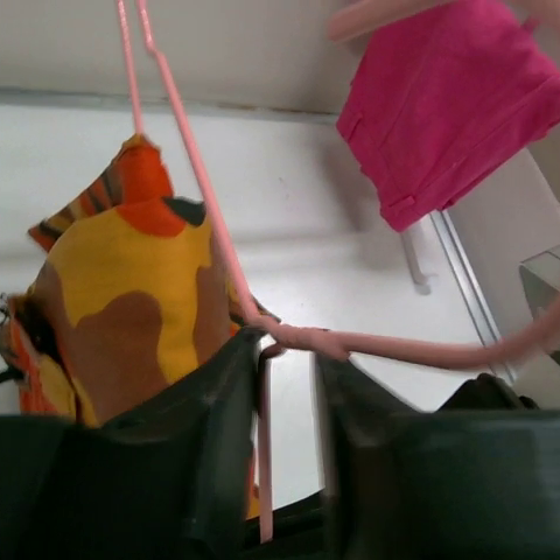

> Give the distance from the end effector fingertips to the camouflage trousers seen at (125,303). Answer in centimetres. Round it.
13 centimetres
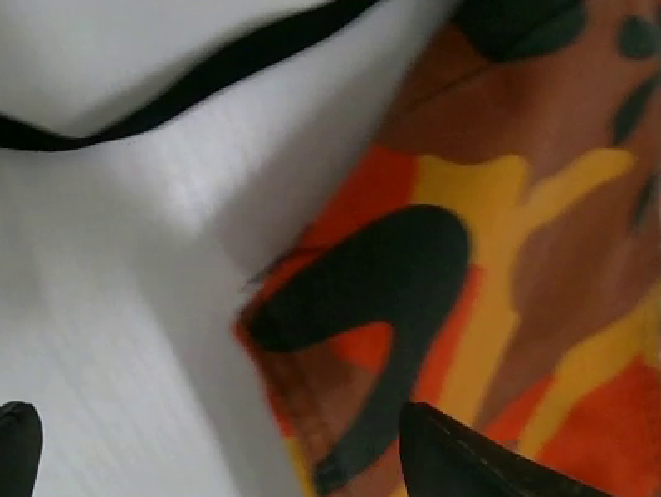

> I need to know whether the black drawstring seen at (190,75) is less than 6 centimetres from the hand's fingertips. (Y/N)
N
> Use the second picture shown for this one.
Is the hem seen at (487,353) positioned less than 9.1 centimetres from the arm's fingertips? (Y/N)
N
